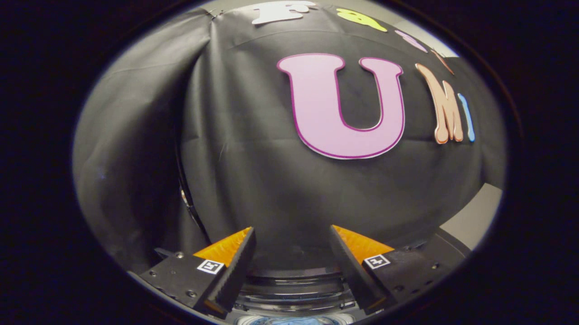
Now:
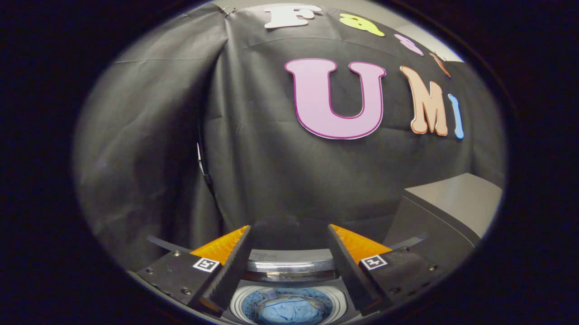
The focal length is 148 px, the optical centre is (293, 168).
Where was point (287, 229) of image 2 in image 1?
[292, 261]
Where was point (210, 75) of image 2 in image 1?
[184, 84]
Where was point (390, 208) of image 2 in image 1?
[407, 230]
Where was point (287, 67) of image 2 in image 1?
[280, 65]
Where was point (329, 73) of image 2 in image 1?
[336, 71]
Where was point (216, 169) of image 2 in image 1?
[200, 203]
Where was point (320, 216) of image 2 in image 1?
[330, 248]
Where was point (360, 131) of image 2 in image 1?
[380, 146]
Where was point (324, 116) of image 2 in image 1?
[333, 129]
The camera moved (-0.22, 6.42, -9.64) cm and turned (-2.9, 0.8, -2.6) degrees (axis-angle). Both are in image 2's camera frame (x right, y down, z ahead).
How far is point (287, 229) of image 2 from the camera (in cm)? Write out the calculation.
In image 1: (292, 261)
Lens distortion: too large to triangulate
Depth by eye ≈ 49.2 cm
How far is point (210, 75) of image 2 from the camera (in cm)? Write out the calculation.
In image 1: (184, 84)
Lens distortion: too large to triangulate
Depth by eye ≈ 29.9 cm
